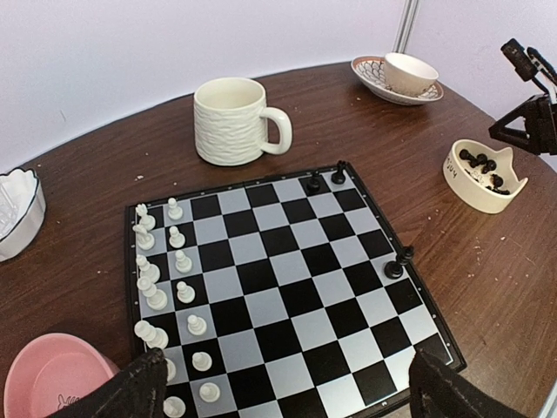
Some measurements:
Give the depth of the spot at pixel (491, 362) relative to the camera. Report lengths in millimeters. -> About 230 mm from the camera.
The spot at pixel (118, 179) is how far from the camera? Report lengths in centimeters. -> 35.0 cm, roughly.
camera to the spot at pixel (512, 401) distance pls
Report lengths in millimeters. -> That's 201 mm.
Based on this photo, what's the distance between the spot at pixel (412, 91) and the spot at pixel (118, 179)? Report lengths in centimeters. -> Roughly 54.2 cm in a straight line.
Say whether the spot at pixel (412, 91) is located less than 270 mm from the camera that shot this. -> No.
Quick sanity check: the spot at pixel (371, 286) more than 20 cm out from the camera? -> Yes.
